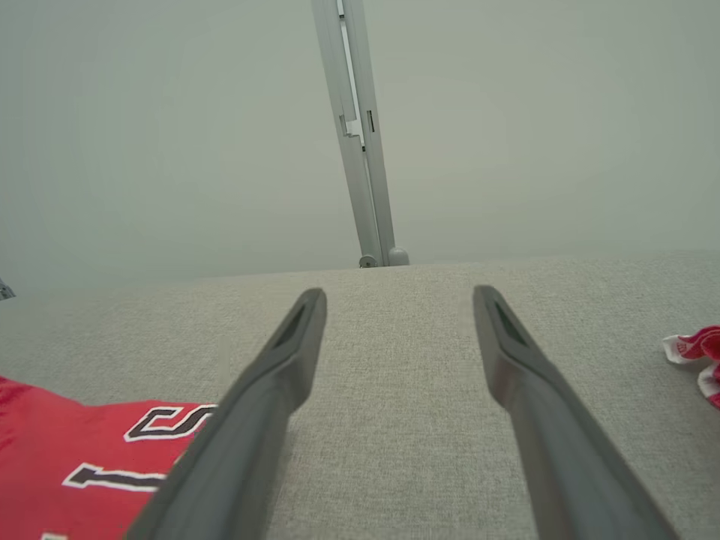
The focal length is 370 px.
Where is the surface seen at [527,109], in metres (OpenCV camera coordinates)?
(0.268, -0.256, 0.570)

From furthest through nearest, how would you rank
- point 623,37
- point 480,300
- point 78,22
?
point 78,22 > point 623,37 > point 480,300

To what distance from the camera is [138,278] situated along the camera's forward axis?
90.3cm

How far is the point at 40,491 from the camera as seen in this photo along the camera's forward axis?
17.4 cm

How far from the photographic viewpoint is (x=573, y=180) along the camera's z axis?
60.6cm

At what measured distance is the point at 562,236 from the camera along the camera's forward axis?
657 millimetres

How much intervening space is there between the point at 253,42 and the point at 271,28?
0.04 meters

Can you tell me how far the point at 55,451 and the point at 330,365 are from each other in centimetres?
16.2

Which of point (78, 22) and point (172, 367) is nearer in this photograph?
point (172, 367)

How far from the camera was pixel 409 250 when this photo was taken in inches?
29.19

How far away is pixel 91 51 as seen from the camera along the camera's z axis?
0.66 m

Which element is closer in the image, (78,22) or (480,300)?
(480,300)

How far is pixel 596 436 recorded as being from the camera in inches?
2.42

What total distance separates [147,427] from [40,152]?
34.07 inches

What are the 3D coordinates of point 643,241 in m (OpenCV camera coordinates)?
(0.513, -0.052, 0.628)

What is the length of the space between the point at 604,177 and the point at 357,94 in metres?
0.44

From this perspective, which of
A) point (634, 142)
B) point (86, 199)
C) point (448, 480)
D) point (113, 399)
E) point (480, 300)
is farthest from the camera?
point (86, 199)

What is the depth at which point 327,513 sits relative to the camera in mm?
190

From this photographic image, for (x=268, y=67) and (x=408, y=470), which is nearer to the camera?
(x=408, y=470)

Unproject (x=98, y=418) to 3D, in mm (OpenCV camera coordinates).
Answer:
(-146, 83, 212)

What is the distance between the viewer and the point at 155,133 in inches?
28.09

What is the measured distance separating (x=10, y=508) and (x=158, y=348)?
177 mm

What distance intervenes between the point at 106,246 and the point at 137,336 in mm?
632
